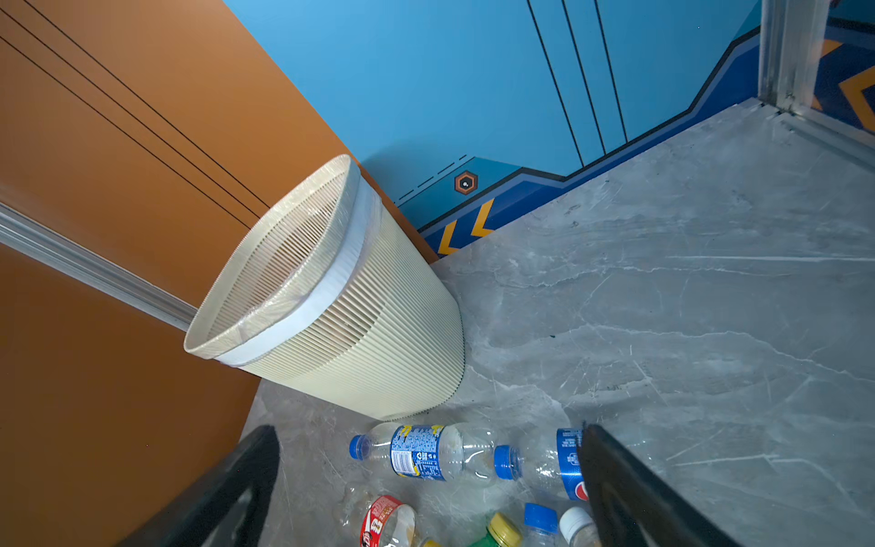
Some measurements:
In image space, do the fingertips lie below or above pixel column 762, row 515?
above
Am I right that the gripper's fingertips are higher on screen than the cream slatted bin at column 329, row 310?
no
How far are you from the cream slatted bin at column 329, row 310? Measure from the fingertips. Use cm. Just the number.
22.4
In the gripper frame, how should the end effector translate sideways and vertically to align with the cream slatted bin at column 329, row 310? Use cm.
left by 9.1, then down by 8.3
